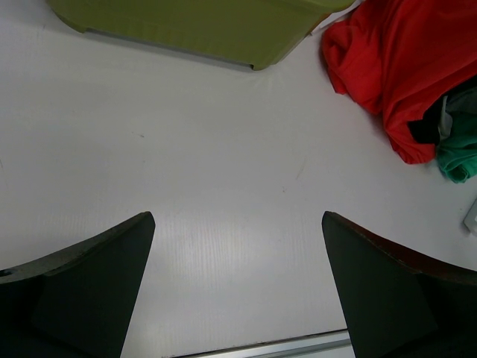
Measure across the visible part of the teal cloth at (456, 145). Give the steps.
Physical size ≈ 13.8 cm
Edges: (456, 112), (456, 182)
Size in pixels = 182 − 112 = 70 px
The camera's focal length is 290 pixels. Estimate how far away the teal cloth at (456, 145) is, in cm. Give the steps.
Distance = focal length × physical size / size in pixels = 290 × 13.8 / 70 = 57.2 cm
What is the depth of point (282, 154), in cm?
44.9
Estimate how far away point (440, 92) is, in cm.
45.1
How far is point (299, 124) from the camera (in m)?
0.475
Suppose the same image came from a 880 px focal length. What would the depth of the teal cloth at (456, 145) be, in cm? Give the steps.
Distance = focal length × physical size / size in pixels = 880 × 13.8 / 70 = 173.5 cm
